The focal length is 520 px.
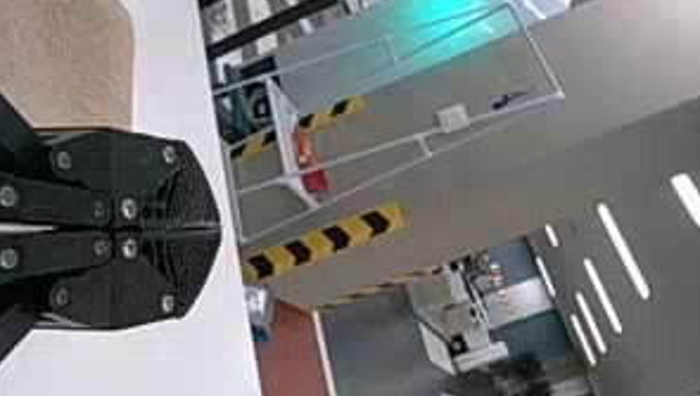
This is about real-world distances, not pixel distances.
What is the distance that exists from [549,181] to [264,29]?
4.657 ft

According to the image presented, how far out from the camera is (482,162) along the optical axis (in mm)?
2184

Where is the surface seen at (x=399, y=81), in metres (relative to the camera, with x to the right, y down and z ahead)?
(0.245, -0.560, 2.512)

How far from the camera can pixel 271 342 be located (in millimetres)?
2619

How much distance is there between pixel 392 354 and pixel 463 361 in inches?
169.88

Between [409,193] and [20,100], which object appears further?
[409,193]

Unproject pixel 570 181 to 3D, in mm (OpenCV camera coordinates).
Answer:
(1026, -78, 2325)

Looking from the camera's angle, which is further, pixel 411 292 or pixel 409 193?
pixel 411 292

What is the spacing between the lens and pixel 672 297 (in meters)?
4.87

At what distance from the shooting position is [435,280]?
7.13 metres

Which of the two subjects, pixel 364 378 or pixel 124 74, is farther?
pixel 364 378

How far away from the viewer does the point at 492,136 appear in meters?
2.21

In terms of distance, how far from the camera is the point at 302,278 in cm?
258.5

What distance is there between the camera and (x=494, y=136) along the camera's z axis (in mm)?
2211

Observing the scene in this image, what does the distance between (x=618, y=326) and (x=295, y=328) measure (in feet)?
21.53

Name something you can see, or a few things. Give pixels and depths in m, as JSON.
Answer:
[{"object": "towel", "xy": [60, 43], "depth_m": 0.370}]

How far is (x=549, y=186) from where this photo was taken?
2.32 metres

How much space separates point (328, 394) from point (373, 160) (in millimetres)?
1510
